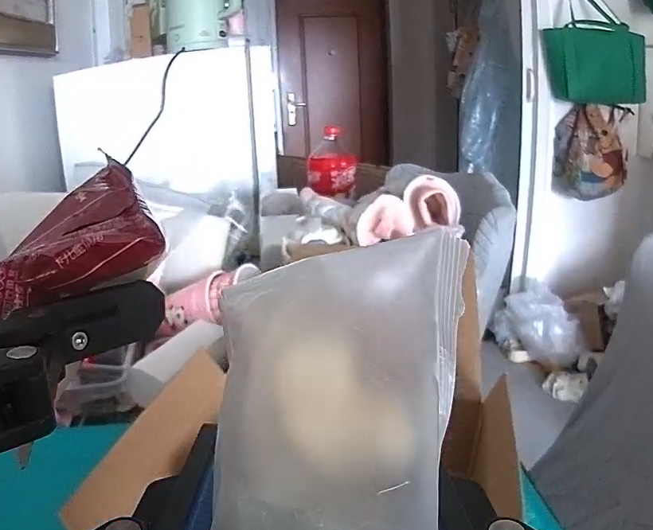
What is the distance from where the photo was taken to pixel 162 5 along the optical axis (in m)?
1.116

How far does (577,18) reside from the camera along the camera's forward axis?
1672 millimetres

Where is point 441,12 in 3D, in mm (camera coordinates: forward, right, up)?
(2905, 765, 1696)

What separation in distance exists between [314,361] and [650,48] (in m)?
2.442

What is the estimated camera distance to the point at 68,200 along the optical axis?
0.162 m

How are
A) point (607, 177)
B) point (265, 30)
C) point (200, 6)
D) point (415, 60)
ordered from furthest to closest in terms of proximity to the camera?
point (265, 30) > point (415, 60) > point (607, 177) > point (200, 6)

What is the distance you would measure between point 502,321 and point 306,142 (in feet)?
8.163

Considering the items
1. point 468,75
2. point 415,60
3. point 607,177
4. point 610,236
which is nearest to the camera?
point 607,177

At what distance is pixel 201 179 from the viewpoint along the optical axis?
1086 millimetres

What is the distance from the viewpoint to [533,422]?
1.557 meters

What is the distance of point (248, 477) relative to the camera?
0.090 metres

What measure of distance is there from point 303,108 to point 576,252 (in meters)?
2.556

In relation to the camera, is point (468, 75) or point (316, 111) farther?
point (316, 111)

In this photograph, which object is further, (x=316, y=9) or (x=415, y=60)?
(x=316, y=9)

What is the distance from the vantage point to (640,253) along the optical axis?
0.525 metres

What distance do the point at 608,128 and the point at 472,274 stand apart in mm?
1699

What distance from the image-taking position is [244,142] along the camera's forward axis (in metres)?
1.087

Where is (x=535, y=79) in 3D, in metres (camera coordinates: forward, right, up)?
(1.765, 0.843, 0.767)

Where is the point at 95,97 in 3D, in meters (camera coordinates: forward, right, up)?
(0.983, -0.519, 0.391)

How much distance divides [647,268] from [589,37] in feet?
4.959

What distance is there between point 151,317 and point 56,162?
124.0 cm

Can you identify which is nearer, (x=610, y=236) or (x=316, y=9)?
(x=610, y=236)

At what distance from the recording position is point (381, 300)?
0.107 meters
